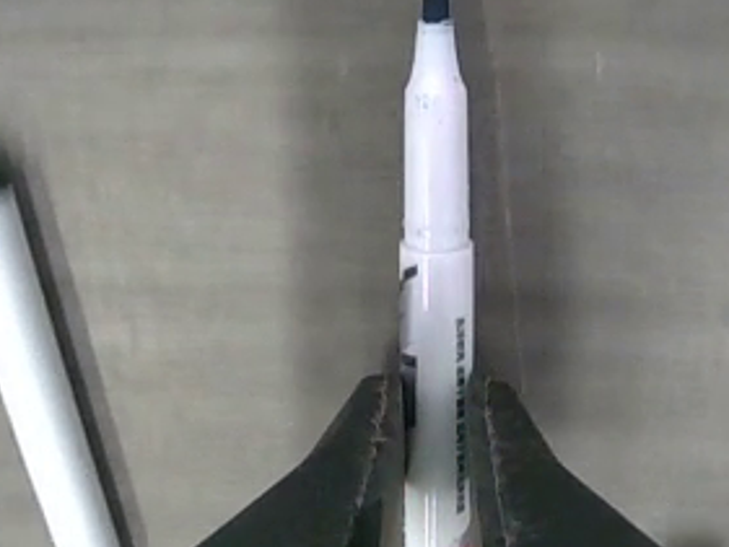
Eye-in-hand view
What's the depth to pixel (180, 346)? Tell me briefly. About 6.0 inches.
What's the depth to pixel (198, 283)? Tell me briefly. About 5.9 inches.
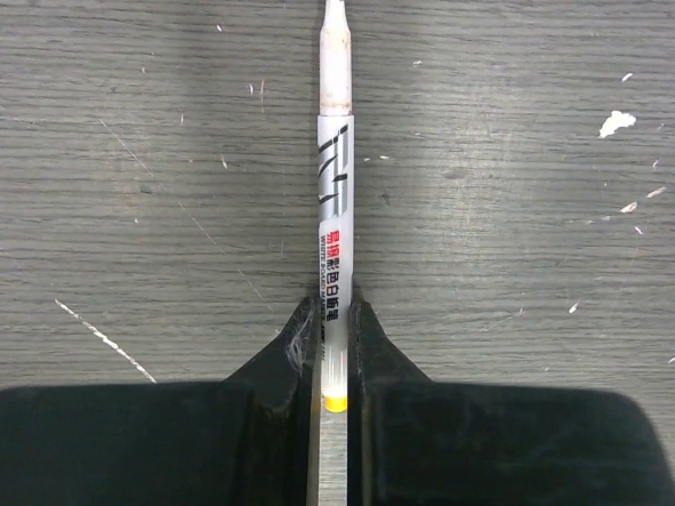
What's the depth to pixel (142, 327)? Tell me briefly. About 5.9 inches.
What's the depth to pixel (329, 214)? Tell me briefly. About 5.0 inches.
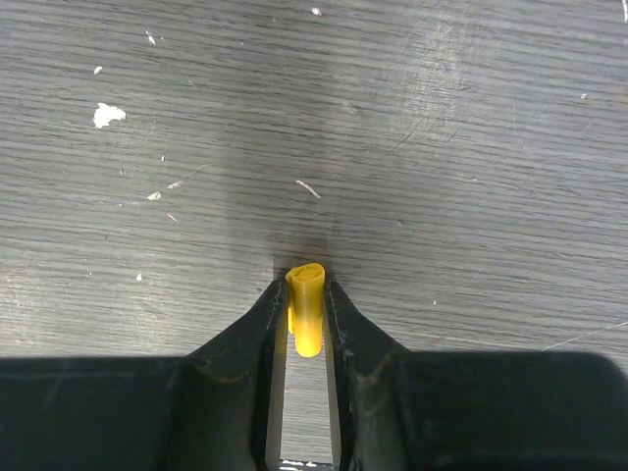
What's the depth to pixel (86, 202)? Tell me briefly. About 5.2 inches.
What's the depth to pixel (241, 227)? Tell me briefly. About 5.3 inches.
